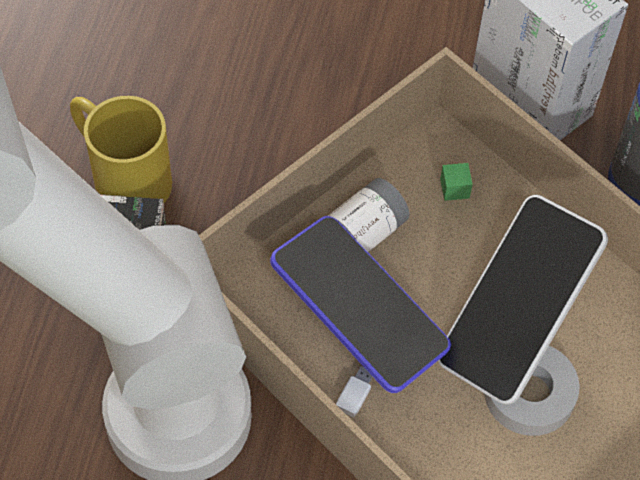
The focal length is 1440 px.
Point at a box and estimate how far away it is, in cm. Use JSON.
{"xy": [549, 55], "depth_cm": 115.3}
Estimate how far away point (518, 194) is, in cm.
122.7
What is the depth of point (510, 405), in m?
1.106
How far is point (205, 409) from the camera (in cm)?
105.1
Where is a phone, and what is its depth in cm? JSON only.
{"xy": [360, 303], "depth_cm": 111.5}
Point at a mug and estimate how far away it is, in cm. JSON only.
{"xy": [125, 139], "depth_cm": 121.9}
